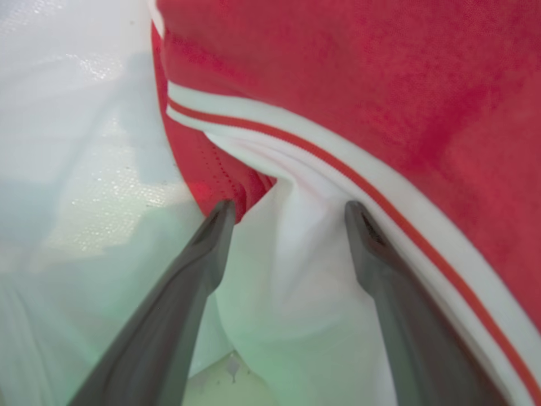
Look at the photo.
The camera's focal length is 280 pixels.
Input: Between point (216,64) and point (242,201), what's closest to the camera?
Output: point (216,64)
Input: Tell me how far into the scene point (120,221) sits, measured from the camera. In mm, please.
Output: 113mm
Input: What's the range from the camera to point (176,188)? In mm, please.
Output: 121mm
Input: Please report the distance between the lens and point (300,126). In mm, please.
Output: 89mm
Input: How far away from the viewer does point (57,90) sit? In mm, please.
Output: 110mm
